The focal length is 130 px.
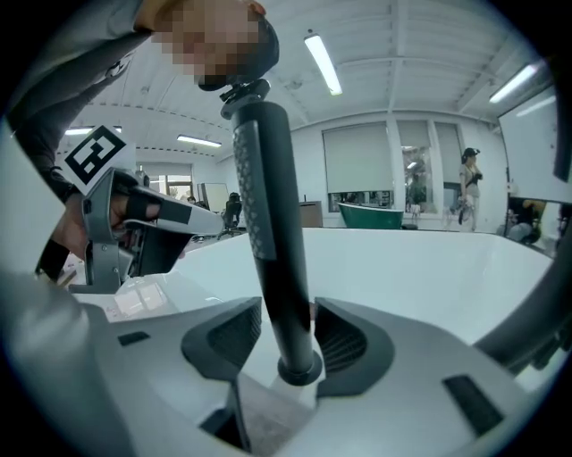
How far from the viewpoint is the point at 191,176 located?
390.1 cm

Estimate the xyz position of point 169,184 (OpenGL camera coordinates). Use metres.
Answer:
(-3.772, 1.459, -3.352)

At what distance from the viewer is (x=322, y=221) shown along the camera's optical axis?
3093 millimetres

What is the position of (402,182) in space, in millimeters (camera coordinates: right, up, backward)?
(2408, 998, -2233)

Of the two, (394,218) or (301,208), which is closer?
(394,218)

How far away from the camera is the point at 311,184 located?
10.754 feet

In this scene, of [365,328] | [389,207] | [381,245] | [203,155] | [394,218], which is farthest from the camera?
[203,155]

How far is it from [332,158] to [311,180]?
2.427ft

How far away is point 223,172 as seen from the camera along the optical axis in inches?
177.79

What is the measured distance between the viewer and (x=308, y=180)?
3.28m

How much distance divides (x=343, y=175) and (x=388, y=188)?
1.06 metres

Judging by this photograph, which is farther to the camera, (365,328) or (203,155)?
(203,155)

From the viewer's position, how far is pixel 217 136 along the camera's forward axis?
118.57 inches

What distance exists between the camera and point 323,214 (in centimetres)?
333.1

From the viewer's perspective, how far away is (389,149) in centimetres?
227.2

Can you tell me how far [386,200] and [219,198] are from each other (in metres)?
4.99

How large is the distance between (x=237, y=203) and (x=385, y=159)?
364.2cm

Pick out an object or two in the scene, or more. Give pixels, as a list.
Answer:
- wand [267, 223]
